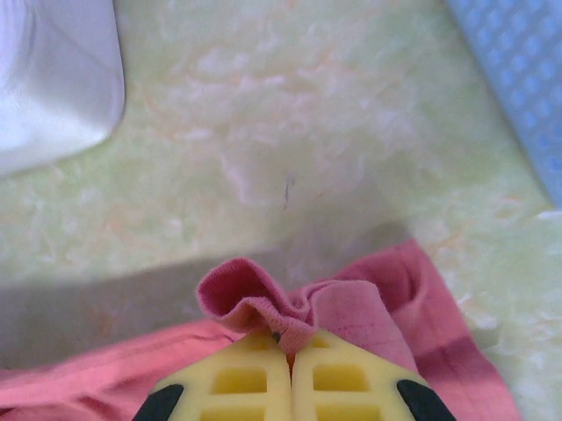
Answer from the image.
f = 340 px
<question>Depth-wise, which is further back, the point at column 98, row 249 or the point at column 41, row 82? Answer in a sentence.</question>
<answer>Of the point at column 98, row 249 and the point at column 41, row 82, the one sitting further away is the point at column 98, row 249.</answer>
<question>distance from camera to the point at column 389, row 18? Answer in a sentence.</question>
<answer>The estimated depth of the point at column 389, row 18 from the camera is 24.6 centimeters.</answer>
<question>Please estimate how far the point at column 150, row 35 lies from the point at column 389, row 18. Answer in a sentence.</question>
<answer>In the real scene, the point at column 150, row 35 and the point at column 389, row 18 are separated by 19.0 centimeters, point to point.</answer>
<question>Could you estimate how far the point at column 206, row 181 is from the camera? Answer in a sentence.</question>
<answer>The picture puts the point at column 206, row 181 at a depth of 25.1 centimeters.</answer>
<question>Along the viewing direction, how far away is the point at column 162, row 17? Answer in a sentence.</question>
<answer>The depth of the point at column 162, row 17 is 28.0 centimeters.</answer>
